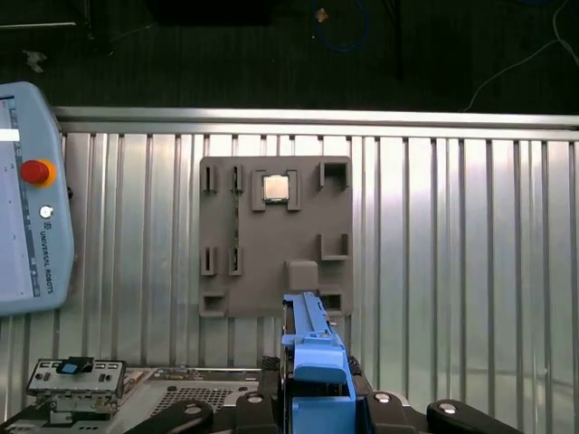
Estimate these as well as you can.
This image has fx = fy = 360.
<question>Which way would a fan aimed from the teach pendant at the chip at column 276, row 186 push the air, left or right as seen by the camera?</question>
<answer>right</answer>
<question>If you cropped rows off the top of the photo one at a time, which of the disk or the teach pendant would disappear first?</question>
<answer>the teach pendant</answer>
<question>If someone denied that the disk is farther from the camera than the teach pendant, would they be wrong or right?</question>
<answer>right</answer>
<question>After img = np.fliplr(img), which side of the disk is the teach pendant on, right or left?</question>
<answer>right</answer>
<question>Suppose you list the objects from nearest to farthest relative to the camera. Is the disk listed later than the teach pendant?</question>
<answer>no</answer>
